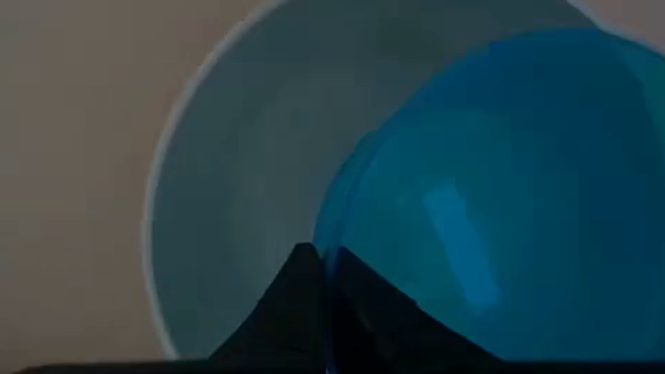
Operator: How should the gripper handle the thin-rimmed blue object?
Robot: Grip it gently by the rim to avoid deforming it.
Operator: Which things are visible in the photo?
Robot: A translucent blue rounded object, a pale grey round dish, dark gripper fingers and a tan surface are visible.
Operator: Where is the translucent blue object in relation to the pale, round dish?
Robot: Above it, partly covering it
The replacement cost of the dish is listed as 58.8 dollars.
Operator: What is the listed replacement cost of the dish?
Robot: 58.8 dollars
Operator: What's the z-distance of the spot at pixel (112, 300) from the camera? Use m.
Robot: 0.218m
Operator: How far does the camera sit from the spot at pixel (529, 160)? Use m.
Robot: 0.140m
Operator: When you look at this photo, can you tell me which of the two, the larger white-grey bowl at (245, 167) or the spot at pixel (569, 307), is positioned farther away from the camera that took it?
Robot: The larger white-grey bowl at (245, 167)
